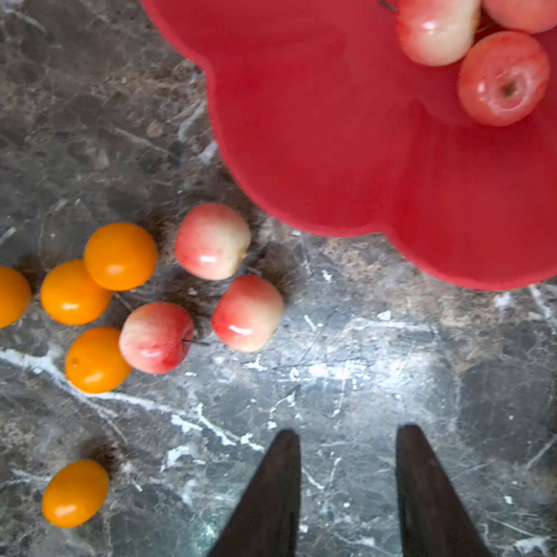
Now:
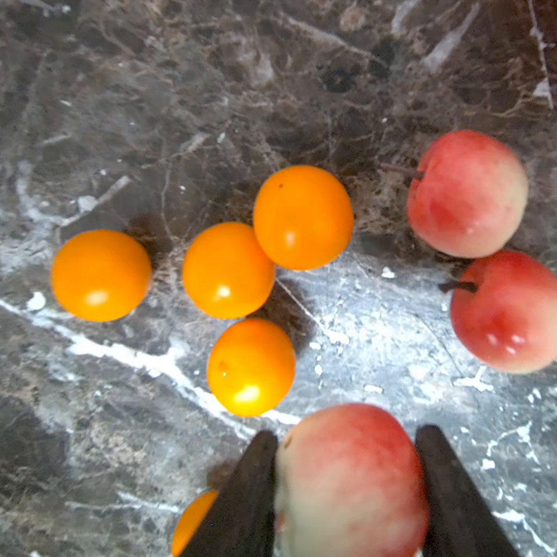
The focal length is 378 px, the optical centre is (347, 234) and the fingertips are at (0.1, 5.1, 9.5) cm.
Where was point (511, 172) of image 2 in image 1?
[223, 228]
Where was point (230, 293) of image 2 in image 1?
[75, 307]
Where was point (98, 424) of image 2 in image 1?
out of view
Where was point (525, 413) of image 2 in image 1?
[289, 385]
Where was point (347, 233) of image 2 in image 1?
[152, 265]
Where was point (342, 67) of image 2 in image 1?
[151, 158]
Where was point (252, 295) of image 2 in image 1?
[92, 308]
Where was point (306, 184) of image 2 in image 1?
[121, 234]
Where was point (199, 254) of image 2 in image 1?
[53, 281]
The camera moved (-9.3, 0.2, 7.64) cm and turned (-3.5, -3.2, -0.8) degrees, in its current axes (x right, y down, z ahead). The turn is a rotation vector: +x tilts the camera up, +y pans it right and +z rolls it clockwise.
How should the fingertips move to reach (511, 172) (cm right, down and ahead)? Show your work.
In image 1: (223, 228)
Lens distortion: small
With the camera's turn undone = (223, 228) rotated by (3.5, 3.2, 0.8) degrees = (246, 204)
Parallax in x = 246 - 511 = -265 px
Pixels from centre = 246 - 347 = -101 px
Depth = (focal length * move right - pixels from centre * move ahead) / parallax = (378 * (-9.3) - (-101) * 7.64) / (-265) = (-3515.4 - (-771.64)) / (-265) = -2743.76 / (-265) = 10.4 cm
Right of the camera = (x - centre x) * depth / focal length = (511 - 347) * 10.4 / 378 = 4.5 cm
Down from the camera = (y - centre y) * depth / focal length = (172 - 234) * 10.4 / 378 = -1.7 cm
From the fingertips = (right, down, depth) - fingertips = (4.5, -1.7, 10.4) - (0.1, 5.1, 9.5) = (4.4, -6.8, 0.9) cm
Would the fingertips close on that exact spot? no
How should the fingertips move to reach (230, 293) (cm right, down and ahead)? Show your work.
In image 1: (75, 307)
Lens distortion: small
With the camera's turn undone = (75, 307) rotated by (3.5, 3.2, 0.8) degrees = (107, 278)
Parallax in x = 107 - 230 = -123 px
Pixels from centre = 107 - 347 = -240 px
Depth = (focal length * move right - pixels from centre * move ahead) / parallax = (378 * (-9.3) - (-240) * 7.64) / (-123) = (-3515.4 - (-1833.6)) / (-123) = -1681.8 / (-123) = 13.7 cm
Right of the camera: about -4.3 cm
Down from the camera: about 2.0 cm
From the fingertips = (right, down, depth) - fingertips = (-4.3, 2.0, 13.7) - (0.1, 5.1, 9.5) = (-4.4, -3.1, 4.2) cm
Would the fingertips close on that exact spot? no
